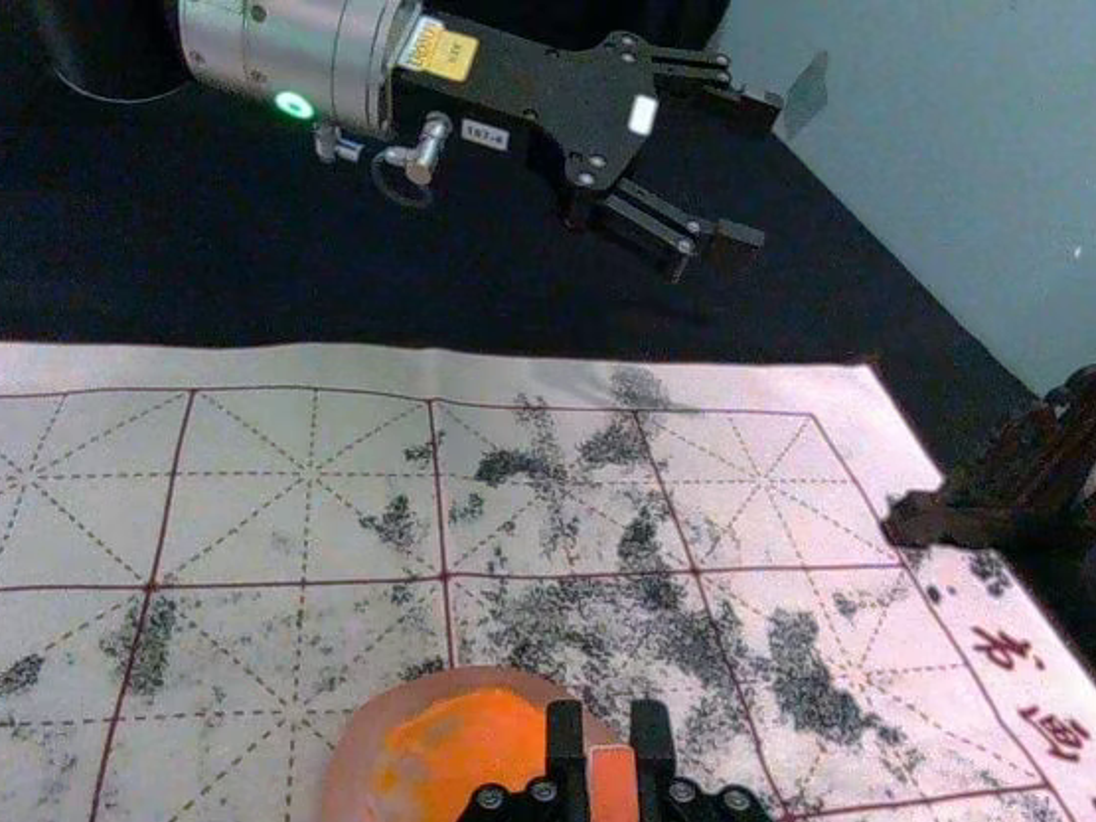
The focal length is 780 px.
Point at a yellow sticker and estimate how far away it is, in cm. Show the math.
Position in the image: (437, 50)
Edges: (413, 40), (470, 67)
Size in pixels = sqrt((470 - 413)^2 + (67 - 40)^2) = 63 px
True size: about 2.4 cm
Depth = focal length * true size / size in pixels = 780 * 2.4 / 63 = 29.7 cm
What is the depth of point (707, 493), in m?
0.34
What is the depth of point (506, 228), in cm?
48.6
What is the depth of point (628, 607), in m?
0.29
